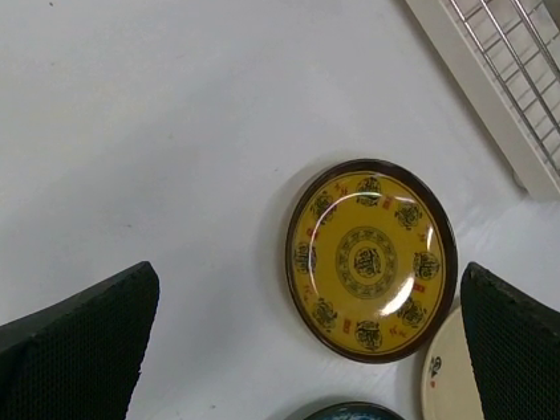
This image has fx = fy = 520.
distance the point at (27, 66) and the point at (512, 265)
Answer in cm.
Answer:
approx. 40.7 cm
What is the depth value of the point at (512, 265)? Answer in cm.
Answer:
approx. 45.5 cm
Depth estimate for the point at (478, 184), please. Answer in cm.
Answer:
approx. 45.3 cm
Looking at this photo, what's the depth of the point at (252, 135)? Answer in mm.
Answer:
approx. 373 mm
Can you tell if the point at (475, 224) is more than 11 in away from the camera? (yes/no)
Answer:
yes
